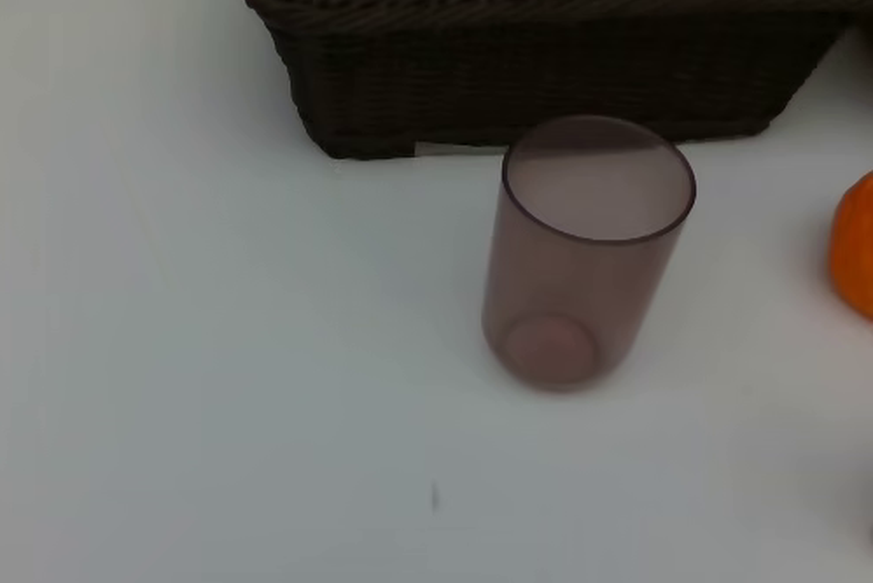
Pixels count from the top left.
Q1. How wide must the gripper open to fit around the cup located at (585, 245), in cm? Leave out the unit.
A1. 6.6

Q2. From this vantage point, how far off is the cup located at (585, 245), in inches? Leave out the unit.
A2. 14.6

